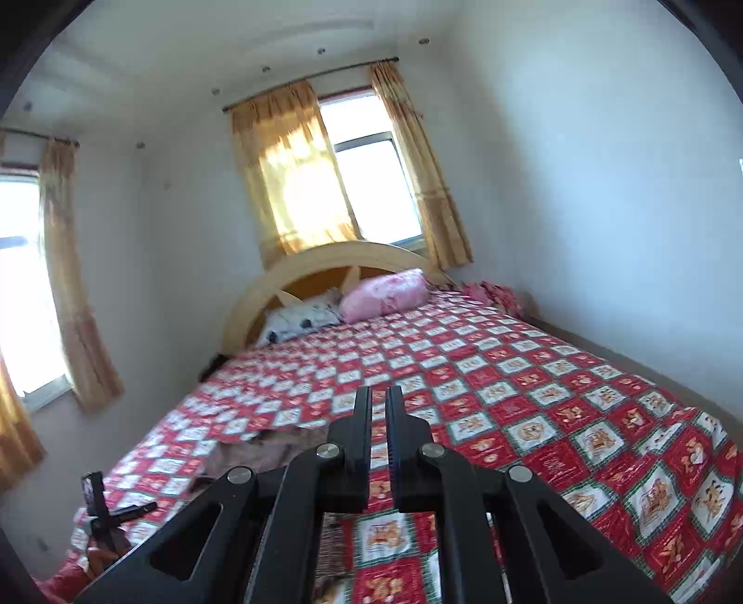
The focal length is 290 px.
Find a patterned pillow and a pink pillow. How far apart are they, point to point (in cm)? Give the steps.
Patterned pillow: pixel (287, 324), depth ≈ 184.5 cm
Pink pillow: pixel (385, 294), depth ≈ 169.9 cm
Gap across the image ≈ 67.1 cm
Depth gap = 184.5 - 169.9 = 14.6 cm
Straight-line distance = sqrt(gap across the image^2 + depth gap^2) = sqrt(67.1^2 + 14.6^2) = 68.7 cm
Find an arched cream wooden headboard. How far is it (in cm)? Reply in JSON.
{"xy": [303, 275], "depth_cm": 205.0}
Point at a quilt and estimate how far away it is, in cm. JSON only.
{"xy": [537, 420], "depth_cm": 44.5}
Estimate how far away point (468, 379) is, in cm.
71.2
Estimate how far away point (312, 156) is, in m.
1.904
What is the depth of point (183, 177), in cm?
188.8
